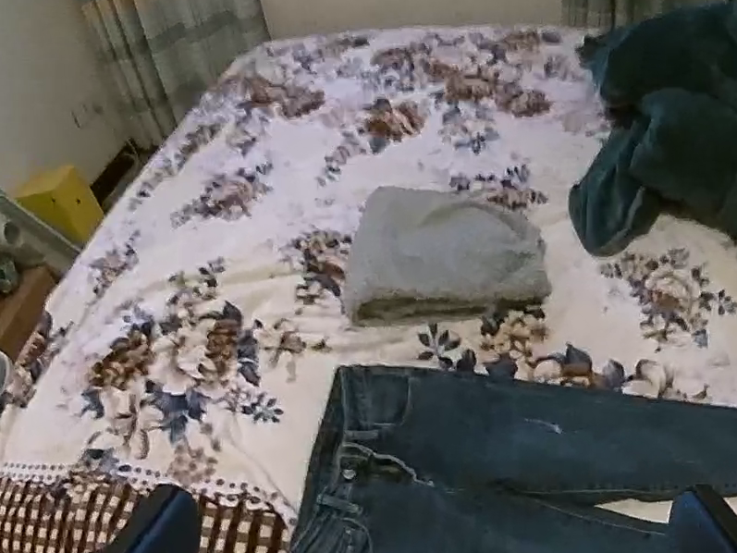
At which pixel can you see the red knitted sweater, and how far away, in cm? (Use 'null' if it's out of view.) null
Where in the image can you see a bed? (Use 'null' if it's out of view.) <198, 357>
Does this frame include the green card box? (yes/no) no
